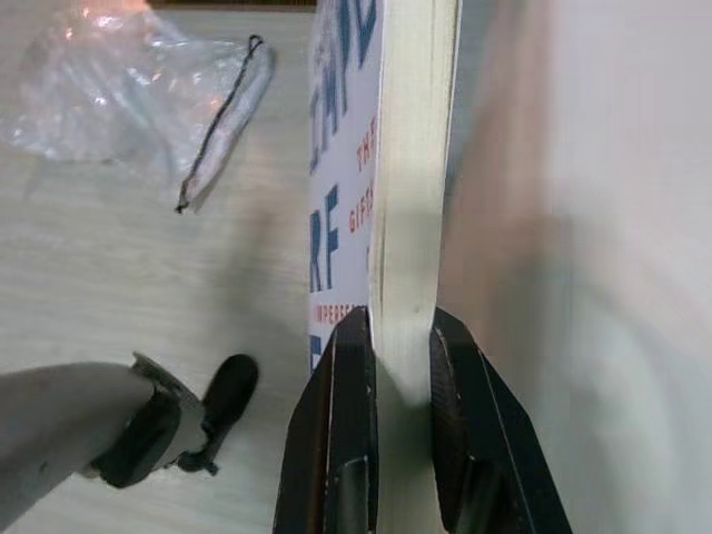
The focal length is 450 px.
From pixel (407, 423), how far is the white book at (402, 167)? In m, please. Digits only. 0.049
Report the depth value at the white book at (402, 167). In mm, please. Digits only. 87
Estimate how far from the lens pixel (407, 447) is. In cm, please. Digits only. 8.5
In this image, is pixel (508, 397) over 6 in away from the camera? Nope.
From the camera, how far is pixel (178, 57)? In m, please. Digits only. 0.859
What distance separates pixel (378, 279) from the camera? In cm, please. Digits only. 8.6
